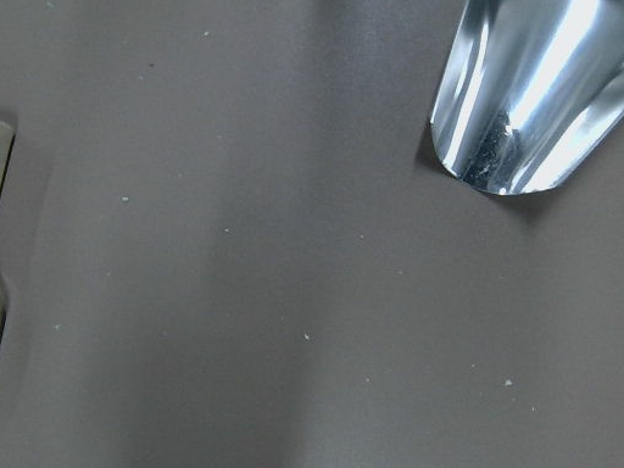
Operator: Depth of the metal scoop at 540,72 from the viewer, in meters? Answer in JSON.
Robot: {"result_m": 0.273}
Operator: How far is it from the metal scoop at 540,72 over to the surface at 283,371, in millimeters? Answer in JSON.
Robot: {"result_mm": 192}
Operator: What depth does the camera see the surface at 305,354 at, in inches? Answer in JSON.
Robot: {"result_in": 11.4}
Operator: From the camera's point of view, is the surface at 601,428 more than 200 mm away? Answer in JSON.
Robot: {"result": true}
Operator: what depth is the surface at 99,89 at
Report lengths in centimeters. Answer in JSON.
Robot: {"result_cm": 30.0}
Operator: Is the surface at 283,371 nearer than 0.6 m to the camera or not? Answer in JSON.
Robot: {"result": true}
